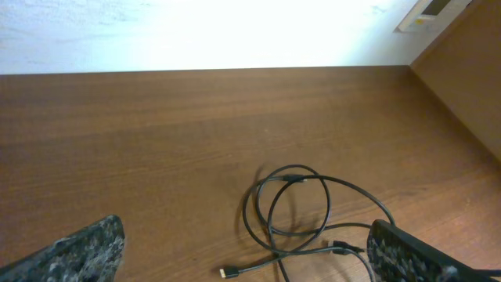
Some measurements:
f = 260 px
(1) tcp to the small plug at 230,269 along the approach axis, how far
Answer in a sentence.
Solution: Depth-wise, along the approach, the small plug at 230,269 lies in front of the fingers by 17.6 cm.
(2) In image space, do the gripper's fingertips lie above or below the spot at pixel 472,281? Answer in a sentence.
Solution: In the image, the gripper's fingertips are above the spot at pixel 472,281.
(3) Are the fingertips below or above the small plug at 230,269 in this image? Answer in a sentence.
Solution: In the image, the fingertips are above the small plug at 230,269.
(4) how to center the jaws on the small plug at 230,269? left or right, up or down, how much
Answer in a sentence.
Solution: The horizontal and vertical correction to target the small plug at 230,269 is 2.9 cm left and 25.6 cm down.
